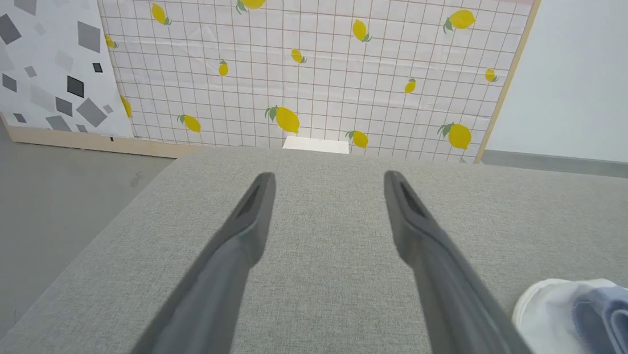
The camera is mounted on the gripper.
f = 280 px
What is the Euclidean distance between point (347, 11) and point (460, 275) (inches)? Use a full sentence.
=> The direct distance between point (347, 11) and point (460, 275) works out to 32 inches.
Estimate the distance from the camera to point (84, 255). Use inches. Tell me briefly.
=> The range from the camera to point (84, 255) is 11 inches.
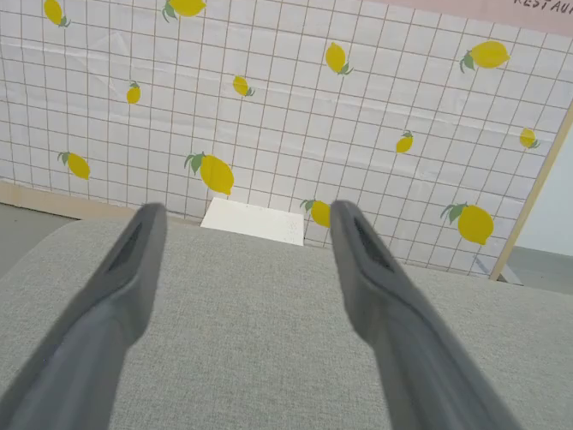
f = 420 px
What is the Euclidean distance between point (119, 102) and point (196, 289) (inches)? Use a full sentence.
=> The direct distance between point (119, 102) and point (196, 289) works out to 25 inches.
Estimate the distance from the camera to point (119, 102). Use inches. Tell me briefly.
=> The range from the camera to point (119, 102) is 33 inches.
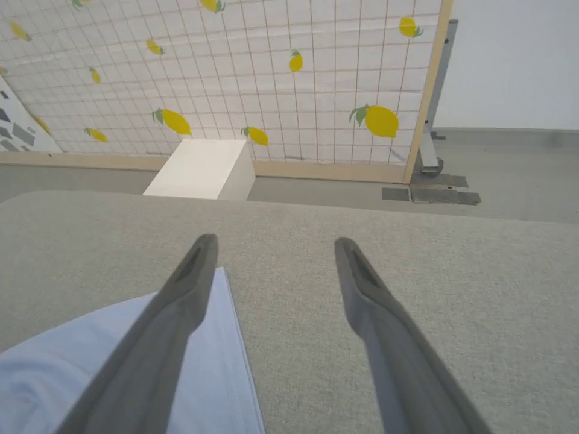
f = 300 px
What is the Euclidean distance between point (35, 411) and point (442, 273) (inches)? Use a full sentence.
=> The direct distance between point (35, 411) and point (442, 273) works out to 14 inches.
Estimate the distance from the camera to point (362, 357). Use inches. Tell me briefly.
=> The range from the camera to point (362, 357) is 9 inches.
